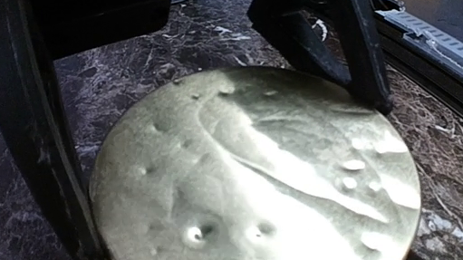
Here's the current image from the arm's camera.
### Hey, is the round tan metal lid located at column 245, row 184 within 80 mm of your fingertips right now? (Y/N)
Y

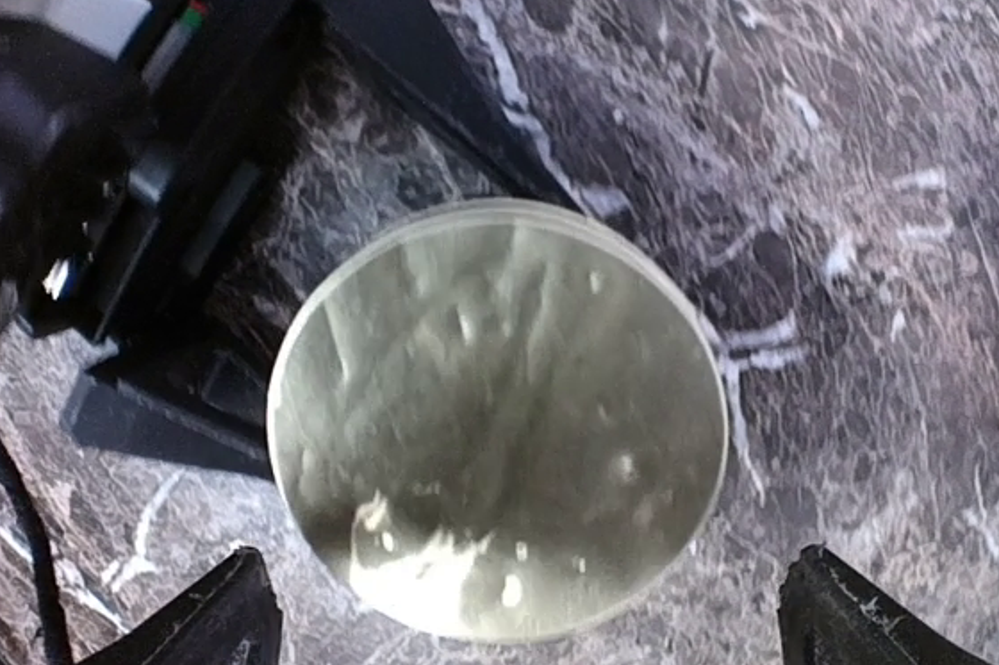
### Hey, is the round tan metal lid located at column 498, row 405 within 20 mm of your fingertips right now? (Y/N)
N

